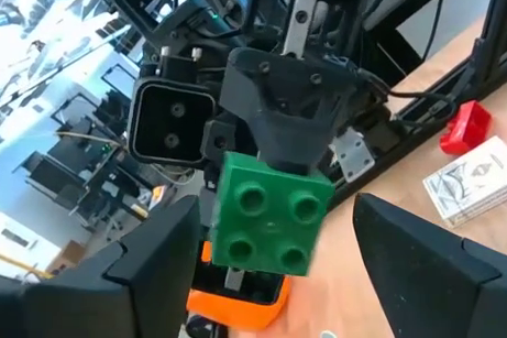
The gripper needs to line up with the brick at (266, 211); what side-to-side move does that take? Report lengths in cm.
Looks like 0.3 centimetres left.
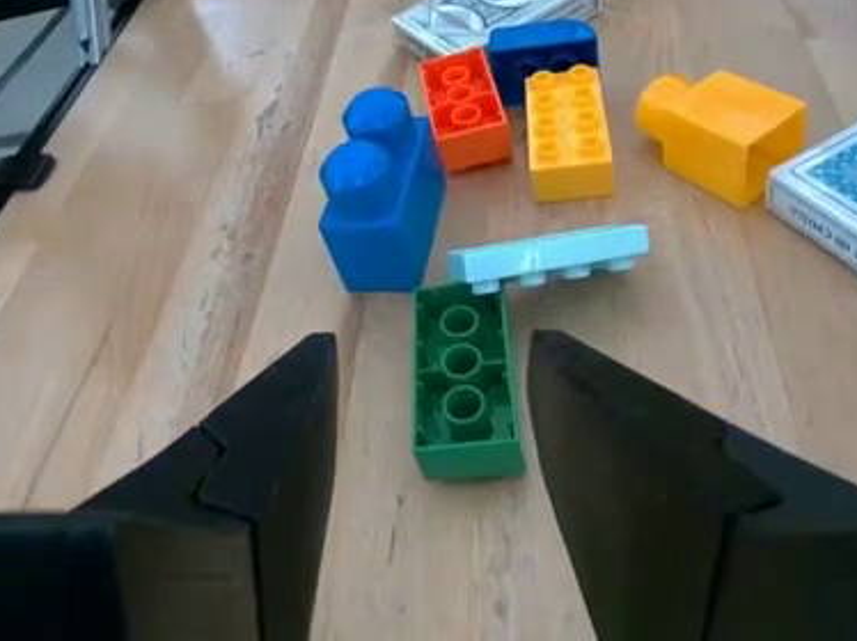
The gripper needs to line up with the green brick at (468, 378); what side-to-side move does that take? Report lengths in cm.
Looks like 2.3 centimetres right.
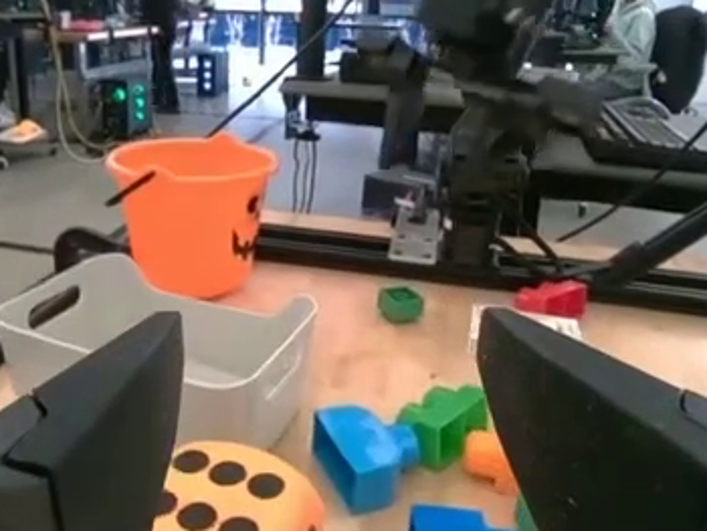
The gripper needs to line up with the orange die; what side-to-side move does that take? Report lengths in cm.
Looks like 2.4 centimetres left.
